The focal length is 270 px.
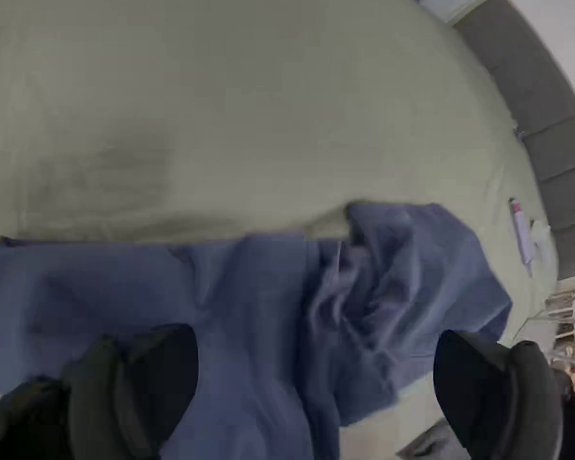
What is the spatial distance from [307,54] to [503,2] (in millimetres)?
1140

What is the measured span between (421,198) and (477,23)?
3.542 ft

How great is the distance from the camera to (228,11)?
20.2 cm

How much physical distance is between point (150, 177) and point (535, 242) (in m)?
0.852

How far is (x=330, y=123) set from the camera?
0.231 meters

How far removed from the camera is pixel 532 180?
61.0 cm

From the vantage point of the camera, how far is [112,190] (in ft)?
0.436

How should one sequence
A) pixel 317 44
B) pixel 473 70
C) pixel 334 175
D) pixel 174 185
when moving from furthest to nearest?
pixel 473 70 → pixel 317 44 → pixel 334 175 → pixel 174 185

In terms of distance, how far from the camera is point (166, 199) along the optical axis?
0.148 meters

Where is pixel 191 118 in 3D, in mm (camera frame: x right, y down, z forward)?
(-66, -72, 165)

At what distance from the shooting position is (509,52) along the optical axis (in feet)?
2.022

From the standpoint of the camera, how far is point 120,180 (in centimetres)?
13.6

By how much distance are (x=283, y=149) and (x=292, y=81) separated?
76 mm

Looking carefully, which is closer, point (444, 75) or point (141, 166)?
point (141, 166)

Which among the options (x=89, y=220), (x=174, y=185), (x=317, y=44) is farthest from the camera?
(x=317, y=44)

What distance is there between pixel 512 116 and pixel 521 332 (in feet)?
2.347

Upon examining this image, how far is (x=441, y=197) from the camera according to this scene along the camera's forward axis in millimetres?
309

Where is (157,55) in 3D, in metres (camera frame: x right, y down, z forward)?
(-0.100, -0.125, 0.159)

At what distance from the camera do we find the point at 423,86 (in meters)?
0.377

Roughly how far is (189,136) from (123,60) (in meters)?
0.081

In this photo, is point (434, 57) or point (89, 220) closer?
point (89, 220)

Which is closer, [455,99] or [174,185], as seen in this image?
[174,185]

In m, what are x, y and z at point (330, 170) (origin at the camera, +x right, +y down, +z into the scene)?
(0.035, -0.049, 0.217)
